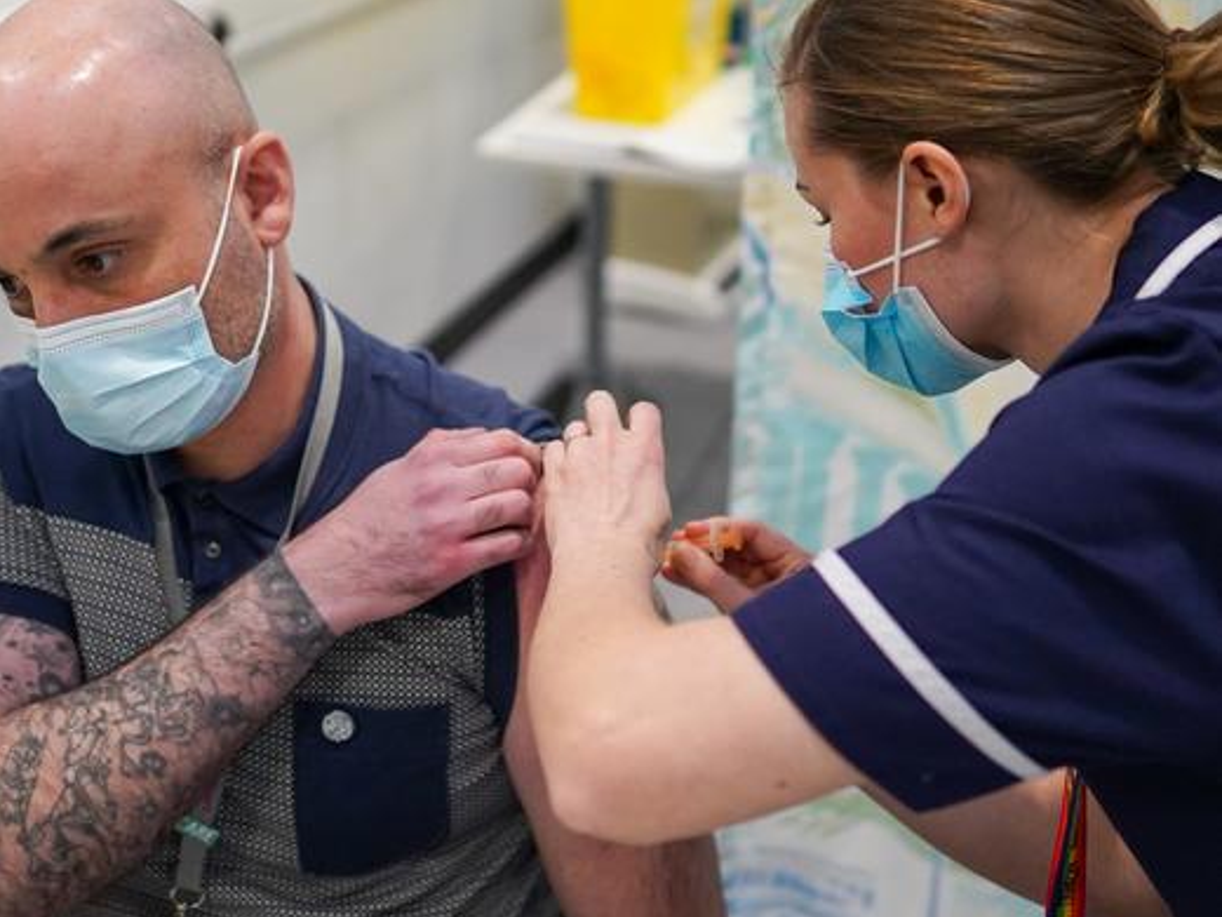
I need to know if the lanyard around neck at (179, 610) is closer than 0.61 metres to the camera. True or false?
False
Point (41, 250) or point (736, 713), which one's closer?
point (736, 713)
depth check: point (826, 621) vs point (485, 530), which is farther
point (485, 530)
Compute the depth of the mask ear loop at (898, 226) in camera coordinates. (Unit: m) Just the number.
1.36
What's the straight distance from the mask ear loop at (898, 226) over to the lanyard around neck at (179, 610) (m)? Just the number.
0.48
